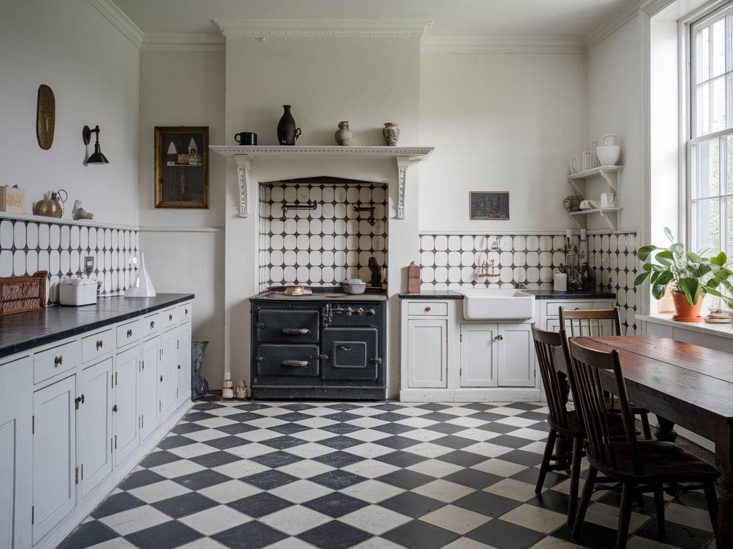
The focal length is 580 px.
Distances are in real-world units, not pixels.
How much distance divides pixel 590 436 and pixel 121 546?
2089 millimetres

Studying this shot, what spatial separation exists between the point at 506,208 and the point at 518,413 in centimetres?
200

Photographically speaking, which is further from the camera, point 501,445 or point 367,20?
point 367,20

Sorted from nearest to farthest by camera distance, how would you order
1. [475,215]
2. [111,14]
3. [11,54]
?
[11,54]
[111,14]
[475,215]

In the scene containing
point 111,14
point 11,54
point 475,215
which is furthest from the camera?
point 475,215

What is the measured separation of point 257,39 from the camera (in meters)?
5.22

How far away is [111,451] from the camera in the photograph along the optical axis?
314 centimetres

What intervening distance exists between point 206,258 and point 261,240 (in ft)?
1.79

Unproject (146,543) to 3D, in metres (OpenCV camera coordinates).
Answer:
(-0.97, 1.19, 2.56)

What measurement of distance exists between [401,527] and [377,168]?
3.34 metres

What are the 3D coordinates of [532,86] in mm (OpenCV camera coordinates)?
(1610, -1819, 5613)

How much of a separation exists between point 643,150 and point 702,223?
2.37 feet

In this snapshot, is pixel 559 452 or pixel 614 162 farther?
pixel 614 162

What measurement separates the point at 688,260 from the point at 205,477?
358 centimetres

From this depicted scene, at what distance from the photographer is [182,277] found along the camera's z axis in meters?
5.46

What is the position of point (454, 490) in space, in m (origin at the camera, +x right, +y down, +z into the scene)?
(0.48, 1.18, 3.16)

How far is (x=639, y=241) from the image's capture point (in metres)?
4.67

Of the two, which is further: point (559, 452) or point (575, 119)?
point (575, 119)

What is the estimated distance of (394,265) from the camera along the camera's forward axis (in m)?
5.29

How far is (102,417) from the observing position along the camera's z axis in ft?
9.94

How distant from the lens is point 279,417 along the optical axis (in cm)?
459

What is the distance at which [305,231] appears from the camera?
18.6 feet

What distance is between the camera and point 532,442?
13.0ft
